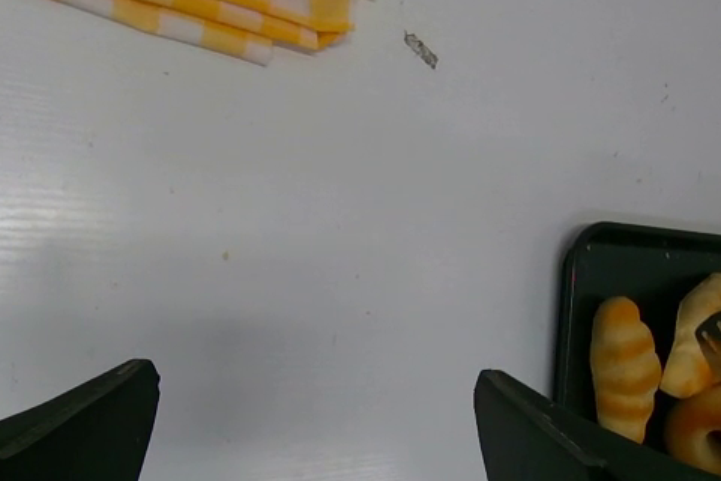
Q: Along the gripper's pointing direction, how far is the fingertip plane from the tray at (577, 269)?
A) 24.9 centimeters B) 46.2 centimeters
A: A
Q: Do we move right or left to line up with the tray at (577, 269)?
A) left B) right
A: B
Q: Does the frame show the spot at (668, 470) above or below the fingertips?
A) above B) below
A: B
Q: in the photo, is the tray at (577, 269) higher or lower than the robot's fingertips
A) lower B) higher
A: B
